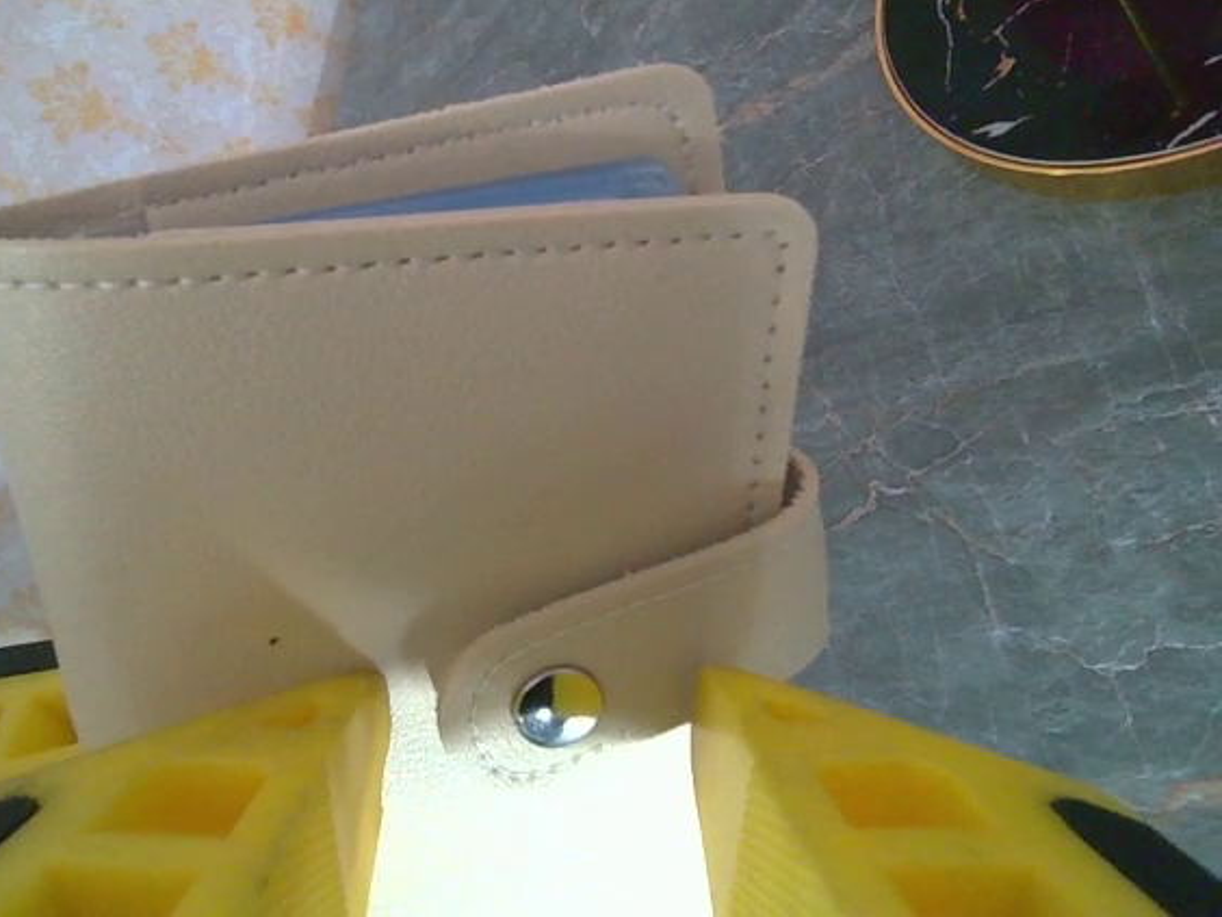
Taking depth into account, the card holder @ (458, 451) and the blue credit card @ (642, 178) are 1.2 inches apart.
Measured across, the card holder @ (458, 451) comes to 2.8 inches.
